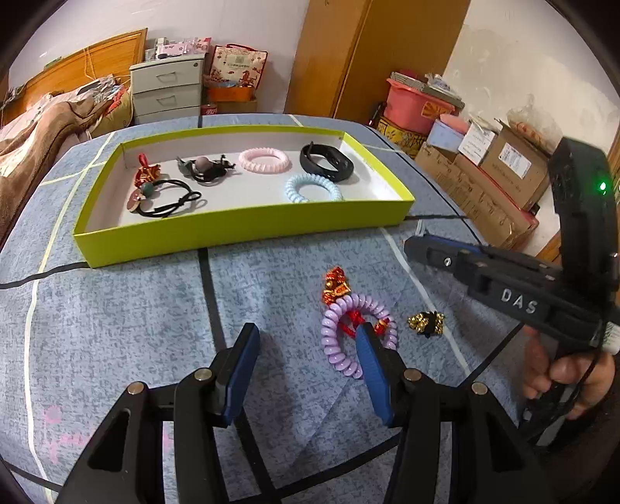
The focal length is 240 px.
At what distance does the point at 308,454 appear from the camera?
0.298ft

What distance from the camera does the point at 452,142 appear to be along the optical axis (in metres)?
0.739

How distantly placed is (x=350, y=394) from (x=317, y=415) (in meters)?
0.022

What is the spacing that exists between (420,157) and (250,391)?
0.793 meters

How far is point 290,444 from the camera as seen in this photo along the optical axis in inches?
3.64

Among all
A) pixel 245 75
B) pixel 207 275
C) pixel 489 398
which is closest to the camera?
pixel 489 398

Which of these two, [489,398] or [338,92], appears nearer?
[489,398]

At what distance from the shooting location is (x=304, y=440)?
0.312 feet

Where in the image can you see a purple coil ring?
(341, 330)

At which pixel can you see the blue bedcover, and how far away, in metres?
[116,330], 0.104 metres

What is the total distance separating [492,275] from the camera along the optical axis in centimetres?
9.0

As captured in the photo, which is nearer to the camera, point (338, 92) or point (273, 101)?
point (338, 92)

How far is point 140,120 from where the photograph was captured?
849 millimetres

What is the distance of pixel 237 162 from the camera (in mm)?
226

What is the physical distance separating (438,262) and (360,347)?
0.083m

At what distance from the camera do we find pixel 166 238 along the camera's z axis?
5.14 inches

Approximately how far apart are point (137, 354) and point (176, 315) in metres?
0.034

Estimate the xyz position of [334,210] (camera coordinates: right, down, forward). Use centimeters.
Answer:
(2.0, -4.0, 16.8)

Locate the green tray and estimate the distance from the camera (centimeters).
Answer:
(240, 228), 15.0 centimeters

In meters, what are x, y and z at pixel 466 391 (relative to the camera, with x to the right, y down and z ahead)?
(0.057, 0.045, 0.063)
